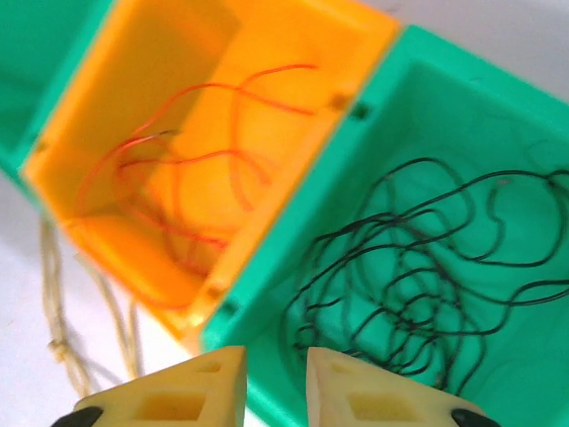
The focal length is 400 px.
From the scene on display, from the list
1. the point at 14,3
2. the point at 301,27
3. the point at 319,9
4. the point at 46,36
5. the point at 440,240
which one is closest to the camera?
the point at 319,9

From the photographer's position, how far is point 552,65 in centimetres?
19.8

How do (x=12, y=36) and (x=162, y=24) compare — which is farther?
(x=12, y=36)

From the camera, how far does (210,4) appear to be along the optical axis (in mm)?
211

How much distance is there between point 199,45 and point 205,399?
0.206m

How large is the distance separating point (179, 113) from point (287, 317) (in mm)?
137

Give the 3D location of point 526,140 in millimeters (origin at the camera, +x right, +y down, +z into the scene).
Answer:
(85, -26, 142)

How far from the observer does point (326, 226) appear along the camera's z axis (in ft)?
0.601

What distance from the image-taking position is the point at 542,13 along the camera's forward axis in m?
0.201

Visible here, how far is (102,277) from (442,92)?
0.239 m

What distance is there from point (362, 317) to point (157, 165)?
155mm

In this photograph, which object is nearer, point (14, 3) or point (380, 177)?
point (380, 177)

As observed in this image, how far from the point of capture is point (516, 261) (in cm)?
18.9

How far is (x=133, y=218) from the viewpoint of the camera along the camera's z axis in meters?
0.254

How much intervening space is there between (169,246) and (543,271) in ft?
0.660

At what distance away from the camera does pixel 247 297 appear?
15.2cm

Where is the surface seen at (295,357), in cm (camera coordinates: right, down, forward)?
(0.6, 8.0, 21.8)

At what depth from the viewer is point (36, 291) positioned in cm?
28.9

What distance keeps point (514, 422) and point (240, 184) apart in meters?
0.172

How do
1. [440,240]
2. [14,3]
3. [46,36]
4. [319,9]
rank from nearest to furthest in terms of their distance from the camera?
[319,9], [440,240], [14,3], [46,36]

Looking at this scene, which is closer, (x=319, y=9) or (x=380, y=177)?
(x=319, y=9)

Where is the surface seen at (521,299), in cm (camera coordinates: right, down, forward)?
(11.0, 4.0, 18.6)

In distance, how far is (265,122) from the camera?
236 mm
